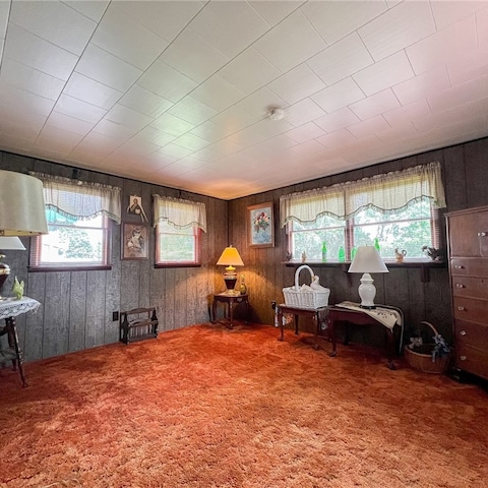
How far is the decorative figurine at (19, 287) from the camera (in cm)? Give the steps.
Edges: (17, 277), (16, 299)
Actual size ≈ 20.8 cm
Size in pixels = sqrt((17 - 16)^2 + (299 - 277)^2) = 22 px
Focal length ≈ 270 px
Distance from the camera = focal length * actual size / size in pixels = 270 * 20.8 / 22 = 255.3 cm
